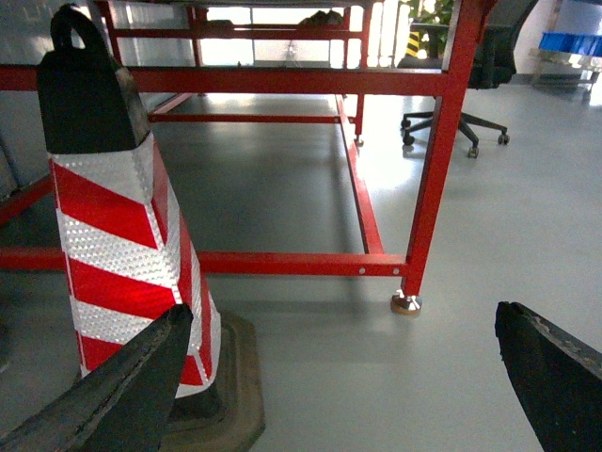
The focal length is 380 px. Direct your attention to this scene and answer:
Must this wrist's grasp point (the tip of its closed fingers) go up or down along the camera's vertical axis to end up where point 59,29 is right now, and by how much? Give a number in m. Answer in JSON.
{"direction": "up", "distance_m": 0.245}

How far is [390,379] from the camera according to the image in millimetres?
799

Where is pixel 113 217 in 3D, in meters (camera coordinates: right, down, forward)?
(-0.243, -0.020, 0.468)

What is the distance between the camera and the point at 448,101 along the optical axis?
680mm

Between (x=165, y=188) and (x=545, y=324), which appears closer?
(x=545, y=324)

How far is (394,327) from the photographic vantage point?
94.2cm

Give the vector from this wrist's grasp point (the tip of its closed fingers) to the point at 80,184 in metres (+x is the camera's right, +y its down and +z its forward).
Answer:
(-0.278, -0.081, 0.342)

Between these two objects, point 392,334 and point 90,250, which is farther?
point 392,334

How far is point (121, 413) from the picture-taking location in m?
0.068

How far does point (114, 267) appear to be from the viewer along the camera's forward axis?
1.611 feet

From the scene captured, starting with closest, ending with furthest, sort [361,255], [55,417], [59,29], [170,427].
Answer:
1. [55,417]
2. [59,29]
3. [170,427]
4. [361,255]

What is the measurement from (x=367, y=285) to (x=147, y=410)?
3.433ft

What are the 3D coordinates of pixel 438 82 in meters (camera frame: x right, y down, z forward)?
(0.229, -0.264, 0.655)

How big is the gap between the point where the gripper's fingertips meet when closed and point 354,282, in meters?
1.026

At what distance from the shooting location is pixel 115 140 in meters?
0.429

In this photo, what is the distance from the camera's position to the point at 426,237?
87.1cm

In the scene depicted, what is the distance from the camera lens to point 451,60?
2.093 feet

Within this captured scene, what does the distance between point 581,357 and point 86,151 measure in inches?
19.06

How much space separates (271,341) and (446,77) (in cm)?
66.7

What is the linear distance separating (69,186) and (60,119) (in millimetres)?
79

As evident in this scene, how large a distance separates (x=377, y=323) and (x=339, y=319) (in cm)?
9.8

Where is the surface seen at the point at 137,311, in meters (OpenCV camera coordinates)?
(-0.234, 0.107, 0.517)

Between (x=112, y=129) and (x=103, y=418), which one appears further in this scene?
(x=112, y=129)

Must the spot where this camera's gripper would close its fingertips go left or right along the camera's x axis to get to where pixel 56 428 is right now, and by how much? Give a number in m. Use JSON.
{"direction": "left", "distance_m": 0.049}

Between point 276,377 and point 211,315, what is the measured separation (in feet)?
0.881

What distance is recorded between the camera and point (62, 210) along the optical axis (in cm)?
45.6

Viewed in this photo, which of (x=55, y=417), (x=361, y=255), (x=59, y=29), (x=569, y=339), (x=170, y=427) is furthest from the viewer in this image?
(x=361, y=255)
